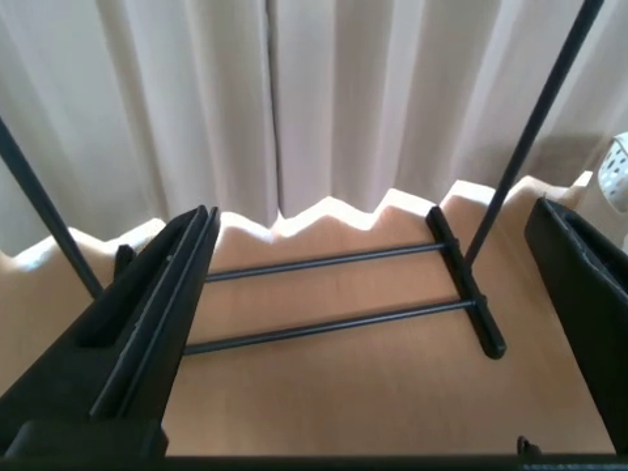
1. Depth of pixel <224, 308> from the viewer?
0.943 m
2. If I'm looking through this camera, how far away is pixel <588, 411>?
0.795 m
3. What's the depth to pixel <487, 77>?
0.848 m
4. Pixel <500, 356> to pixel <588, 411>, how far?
0.187 m
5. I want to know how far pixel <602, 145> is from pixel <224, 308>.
1.035 m
